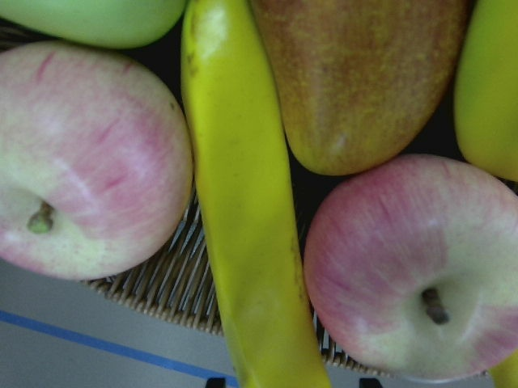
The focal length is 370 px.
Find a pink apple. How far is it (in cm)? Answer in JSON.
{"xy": [95, 145], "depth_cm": 10.6}
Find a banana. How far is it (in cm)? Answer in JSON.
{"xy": [229, 93], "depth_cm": 12.1}
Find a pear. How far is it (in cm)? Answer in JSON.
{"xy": [364, 68], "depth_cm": 10.2}
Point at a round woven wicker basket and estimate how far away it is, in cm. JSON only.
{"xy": [170, 287], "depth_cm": 18.1}
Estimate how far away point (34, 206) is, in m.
0.119
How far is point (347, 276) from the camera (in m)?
0.119
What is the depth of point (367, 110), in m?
0.109
